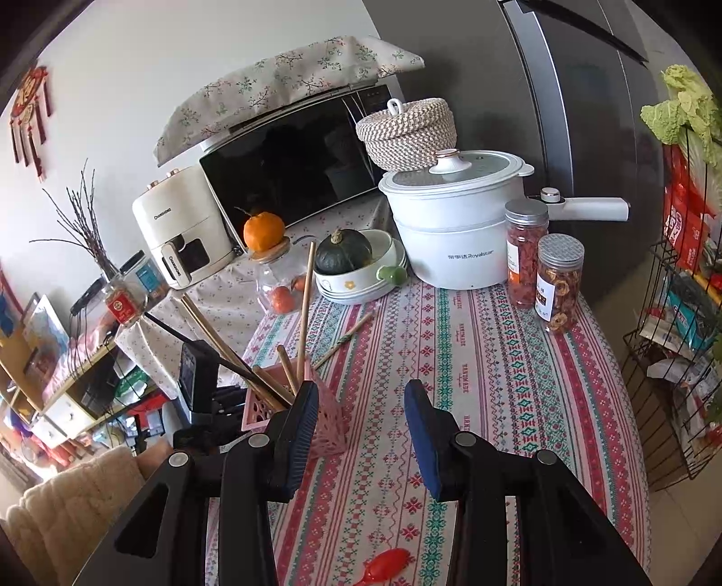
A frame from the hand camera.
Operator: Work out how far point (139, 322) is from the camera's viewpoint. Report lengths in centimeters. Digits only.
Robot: 61.0
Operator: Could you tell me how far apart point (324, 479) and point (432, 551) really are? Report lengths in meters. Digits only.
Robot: 0.144
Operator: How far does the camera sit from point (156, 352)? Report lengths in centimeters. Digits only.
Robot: 65.0
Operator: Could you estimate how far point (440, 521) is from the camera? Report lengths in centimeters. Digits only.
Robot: 20.0
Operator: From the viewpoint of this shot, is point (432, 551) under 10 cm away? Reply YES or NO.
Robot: NO
